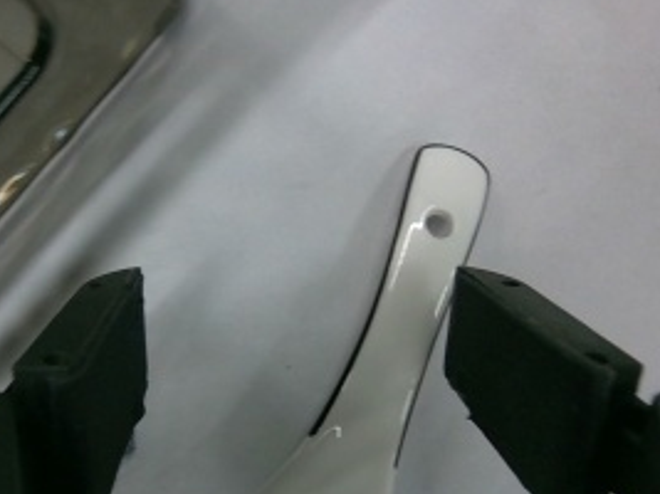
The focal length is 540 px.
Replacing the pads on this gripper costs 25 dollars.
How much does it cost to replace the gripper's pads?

Replacing the gripper's pads costs 25 dollars.

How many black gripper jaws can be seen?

Two

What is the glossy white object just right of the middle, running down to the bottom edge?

A white spoon with a dark rim

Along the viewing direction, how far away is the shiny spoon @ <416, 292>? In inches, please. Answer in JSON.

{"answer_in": 4.9}

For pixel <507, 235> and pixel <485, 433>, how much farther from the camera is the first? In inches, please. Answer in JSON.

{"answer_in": 1.5}

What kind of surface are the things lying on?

A plain, light grey surface

